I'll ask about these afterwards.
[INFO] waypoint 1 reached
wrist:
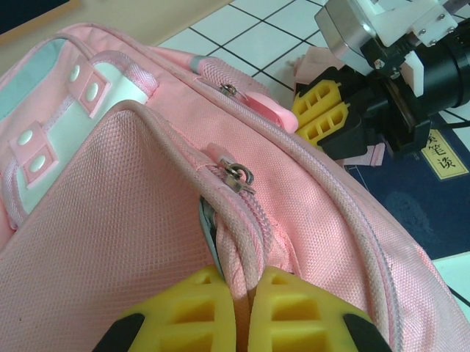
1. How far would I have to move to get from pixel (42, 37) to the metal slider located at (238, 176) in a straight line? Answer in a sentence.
In the real scene, pixel (42, 37) and the metal slider located at (238, 176) are separated by 19.0 inches, point to point.
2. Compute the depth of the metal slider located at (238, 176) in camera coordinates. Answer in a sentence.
The camera sees the metal slider located at (238, 176) at a depth of 4.3 inches.
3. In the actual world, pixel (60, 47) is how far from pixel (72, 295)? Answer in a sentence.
In the real scene, pixel (60, 47) and pixel (72, 295) are separated by 7.7 inches, point to point.
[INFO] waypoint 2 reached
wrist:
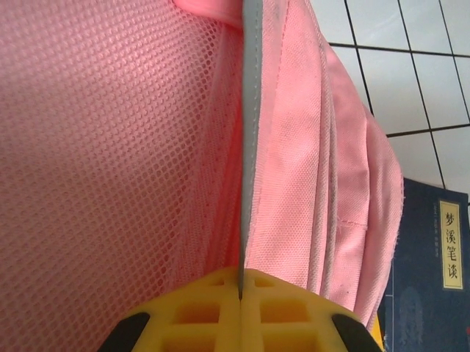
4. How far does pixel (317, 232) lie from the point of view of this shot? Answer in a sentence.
The camera depth at pixel (317, 232) is 4.9 inches.
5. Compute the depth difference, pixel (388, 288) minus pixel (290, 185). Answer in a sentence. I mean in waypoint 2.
Pixel (388, 288) is farther from the camera than pixel (290, 185) by 5.8 inches.
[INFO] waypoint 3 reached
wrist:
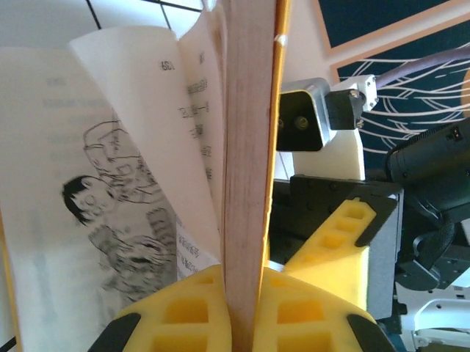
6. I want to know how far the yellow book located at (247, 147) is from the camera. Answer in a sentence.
Judging by eye, the yellow book located at (247, 147) is 2.3 inches from the camera.
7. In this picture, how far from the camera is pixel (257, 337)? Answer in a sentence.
Relative to the camera, pixel (257, 337) sits at a depth of 2.4 inches.
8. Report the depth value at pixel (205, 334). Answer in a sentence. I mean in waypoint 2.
The depth of pixel (205, 334) is 2.3 inches.
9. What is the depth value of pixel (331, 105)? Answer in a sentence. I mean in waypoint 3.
In camera coordinates, pixel (331, 105) has a depth of 6.8 inches.
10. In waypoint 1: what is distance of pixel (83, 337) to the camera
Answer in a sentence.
From the lens, pixel (83, 337) is about 4.8 inches away.
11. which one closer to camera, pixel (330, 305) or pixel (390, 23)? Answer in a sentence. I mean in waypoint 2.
For pixel (330, 305) versus pixel (390, 23), closer to the camera is pixel (330, 305).
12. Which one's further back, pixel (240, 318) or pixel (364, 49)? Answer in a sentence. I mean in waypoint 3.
Depth comparison of pixel (240, 318) and pixel (364, 49): the farther is pixel (364, 49).
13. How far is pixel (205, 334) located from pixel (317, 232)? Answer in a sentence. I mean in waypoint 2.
Going straight from pixel (205, 334) to pixel (317, 232) covers 3.1 inches.
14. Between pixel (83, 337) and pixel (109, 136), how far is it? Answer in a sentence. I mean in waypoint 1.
The segment joining pixel (109, 136) and pixel (83, 337) has a length of 3.4 inches.
